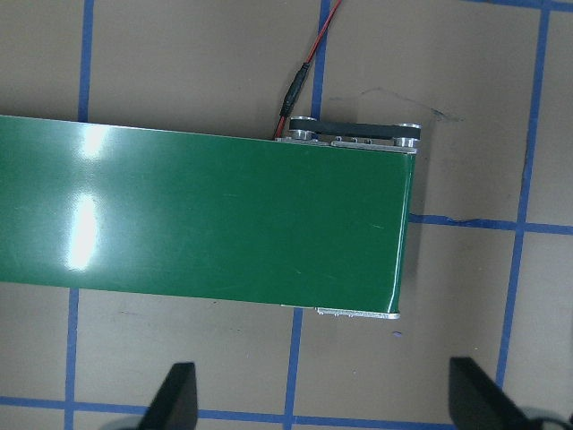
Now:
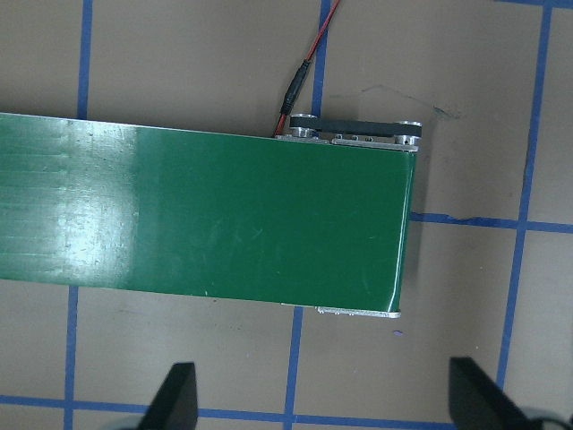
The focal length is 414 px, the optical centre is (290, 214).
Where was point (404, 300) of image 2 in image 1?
[403, 301]
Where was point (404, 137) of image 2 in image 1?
[403, 139]
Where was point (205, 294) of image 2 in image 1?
[203, 295]
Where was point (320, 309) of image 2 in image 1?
[319, 310]
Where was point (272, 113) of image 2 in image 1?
[272, 115]
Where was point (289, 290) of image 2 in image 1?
[289, 292]
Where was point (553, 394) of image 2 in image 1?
[552, 395]
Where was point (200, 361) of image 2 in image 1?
[200, 362]
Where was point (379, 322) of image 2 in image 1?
[378, 323]
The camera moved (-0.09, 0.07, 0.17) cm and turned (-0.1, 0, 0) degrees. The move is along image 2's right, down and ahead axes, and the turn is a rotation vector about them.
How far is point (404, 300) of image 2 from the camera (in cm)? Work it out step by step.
Same point in image 1: (403, 301)
Lens distortion: small
With the camera's turn undone = (403, 301) rotated by (0.1, 0, 0) degrees = (403, 300)
Parallax in x = 403 - 404 = -1 px, too small to triangulate
Estimated depth ~ 46.1 cm
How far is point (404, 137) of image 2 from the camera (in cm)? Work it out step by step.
Same point in image 1: (403, 139)
Lens distortion: small
With the camera's turn undone = (403, 139) rotated by (0.1, 0, 0) degrees = (403, 138)
Parallax in x = 403 - 404 = -1 px, too small to triangulate
Estimated depth ~ 38.4 cm
